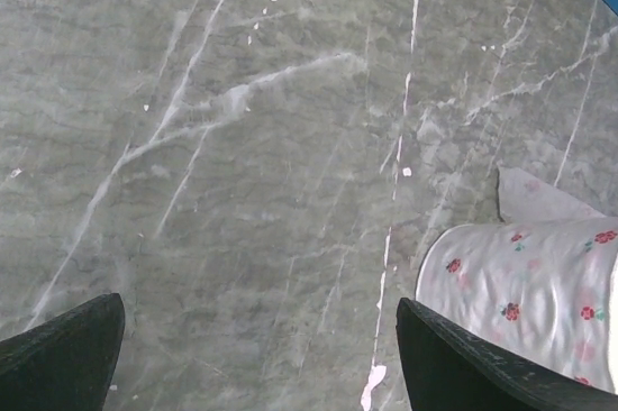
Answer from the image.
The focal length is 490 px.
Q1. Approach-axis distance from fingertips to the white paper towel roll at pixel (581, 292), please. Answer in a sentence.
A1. Counting only the direction the gripper points, the white paper towel roll at pixel (581, 292) is ahead of the jaw tips by 0.046 m.

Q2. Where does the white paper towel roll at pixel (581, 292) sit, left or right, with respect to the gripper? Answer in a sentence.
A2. In the photo, the white paper towel roll at pixel (581, 292) is found to the right of the gripper.

